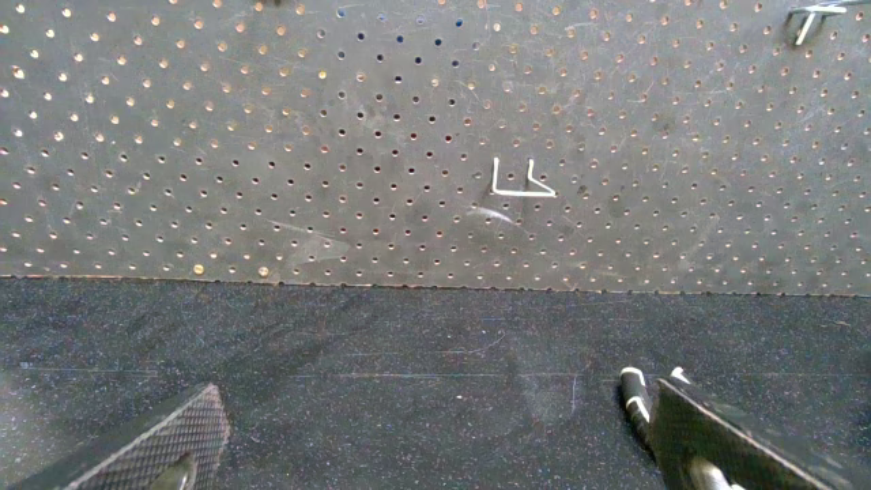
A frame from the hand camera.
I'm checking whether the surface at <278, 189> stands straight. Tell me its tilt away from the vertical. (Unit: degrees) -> 5 degrees.
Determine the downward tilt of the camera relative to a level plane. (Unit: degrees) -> 31 degrees.
